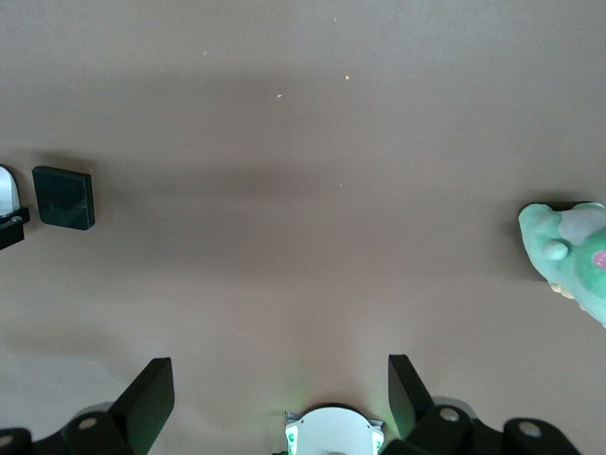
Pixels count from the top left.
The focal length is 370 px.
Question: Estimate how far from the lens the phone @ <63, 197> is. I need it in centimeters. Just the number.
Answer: 50.6

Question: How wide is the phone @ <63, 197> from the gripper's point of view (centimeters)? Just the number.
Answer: 7.8

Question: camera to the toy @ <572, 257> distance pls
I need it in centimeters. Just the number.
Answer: 40.0

